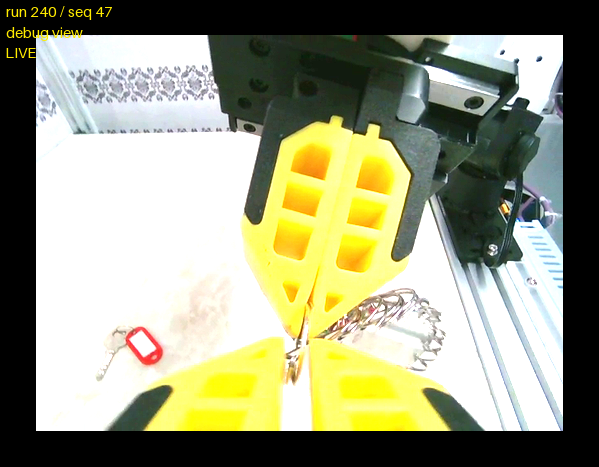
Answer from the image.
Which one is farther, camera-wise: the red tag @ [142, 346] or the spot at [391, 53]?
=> the red tag @ [142, 346]
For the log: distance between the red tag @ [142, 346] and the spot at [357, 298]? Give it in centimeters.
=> roughly 30 cm
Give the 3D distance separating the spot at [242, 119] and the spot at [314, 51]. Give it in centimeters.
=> Roughly 5 cm.
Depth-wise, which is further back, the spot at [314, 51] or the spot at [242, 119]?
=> The spot at [242, 119] is the more distant one.
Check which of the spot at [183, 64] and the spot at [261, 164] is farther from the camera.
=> It's the spot at [183, 64].
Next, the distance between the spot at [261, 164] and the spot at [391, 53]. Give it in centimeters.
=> I'd say 6 cm.
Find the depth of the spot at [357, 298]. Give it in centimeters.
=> Roughly 10 cm.
